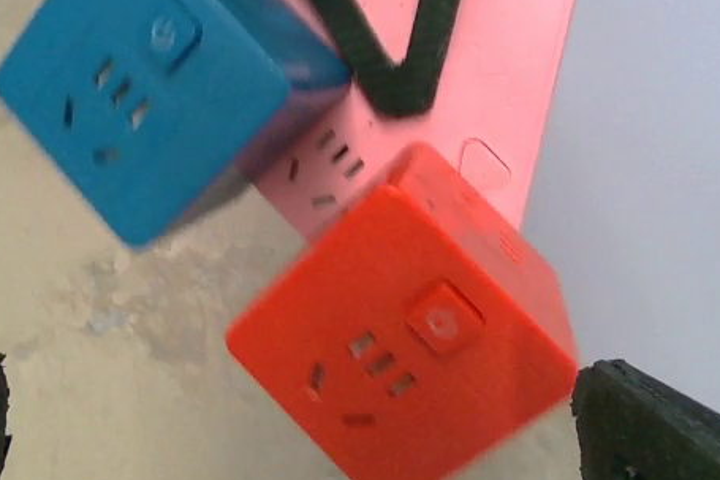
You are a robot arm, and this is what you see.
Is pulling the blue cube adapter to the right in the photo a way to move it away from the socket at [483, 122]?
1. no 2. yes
1
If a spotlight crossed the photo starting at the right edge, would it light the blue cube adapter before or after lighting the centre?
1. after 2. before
1
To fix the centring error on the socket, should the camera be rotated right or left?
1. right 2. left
1
